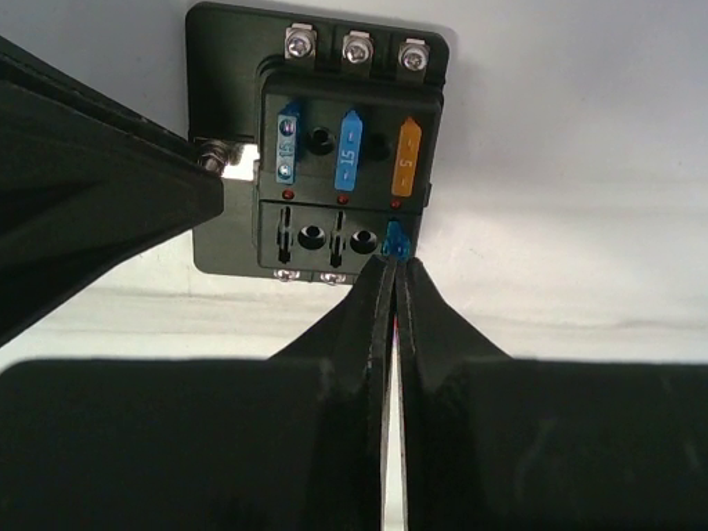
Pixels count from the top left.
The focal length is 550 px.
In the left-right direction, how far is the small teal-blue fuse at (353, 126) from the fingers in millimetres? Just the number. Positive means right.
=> -7
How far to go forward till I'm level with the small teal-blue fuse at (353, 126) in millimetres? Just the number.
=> 20
